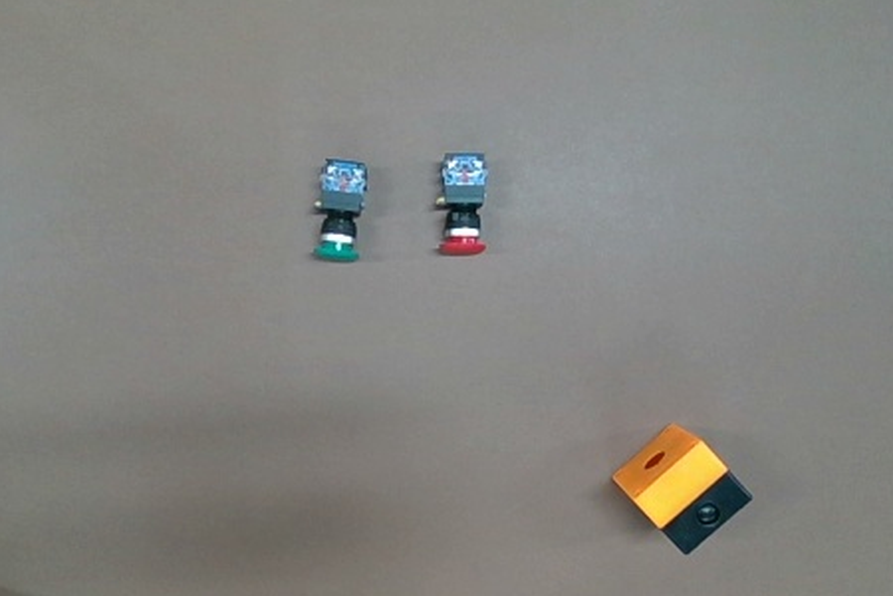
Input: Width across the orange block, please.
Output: approximately 0.071 m
